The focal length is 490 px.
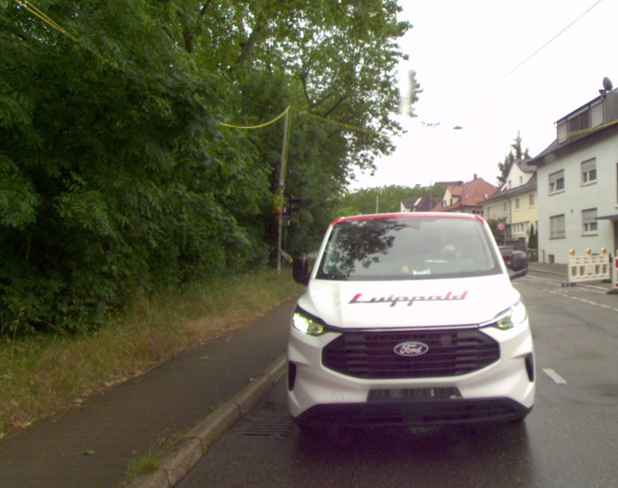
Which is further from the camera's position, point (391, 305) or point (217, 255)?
point (217, 255)

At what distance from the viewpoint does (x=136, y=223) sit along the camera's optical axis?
6.46 m

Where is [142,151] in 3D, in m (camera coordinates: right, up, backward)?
(-1.85, 1.10, -6.54)

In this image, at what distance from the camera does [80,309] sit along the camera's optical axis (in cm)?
828

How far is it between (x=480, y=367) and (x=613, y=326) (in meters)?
7.17

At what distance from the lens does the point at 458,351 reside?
10.9ft

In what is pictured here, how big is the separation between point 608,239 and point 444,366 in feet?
83.8

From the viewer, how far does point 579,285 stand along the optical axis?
643 inches

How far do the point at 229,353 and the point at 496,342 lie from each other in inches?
205

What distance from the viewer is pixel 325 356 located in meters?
3.52

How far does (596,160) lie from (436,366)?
90.3 ft

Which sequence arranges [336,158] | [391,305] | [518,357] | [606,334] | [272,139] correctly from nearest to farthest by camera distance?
[518,357] → [391,305] → [606,334] → [272,139] → [336,158]

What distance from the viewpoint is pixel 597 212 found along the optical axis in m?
25.1

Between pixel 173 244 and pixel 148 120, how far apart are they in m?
5.80

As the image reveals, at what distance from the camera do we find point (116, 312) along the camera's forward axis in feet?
31.2

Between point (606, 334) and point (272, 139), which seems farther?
point (272, 139)

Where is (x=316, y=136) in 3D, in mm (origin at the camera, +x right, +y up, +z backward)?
(498, 3979, -18908)

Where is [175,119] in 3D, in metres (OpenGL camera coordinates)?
(-1.46, 1.48, -6.46)

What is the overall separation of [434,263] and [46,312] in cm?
542

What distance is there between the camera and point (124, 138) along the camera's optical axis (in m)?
6.66

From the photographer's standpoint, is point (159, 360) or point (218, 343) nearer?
point (159, 360)

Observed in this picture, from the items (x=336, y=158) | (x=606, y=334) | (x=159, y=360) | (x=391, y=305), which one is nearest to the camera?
(x=391, y=305)

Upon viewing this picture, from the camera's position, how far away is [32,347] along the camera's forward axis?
778cm
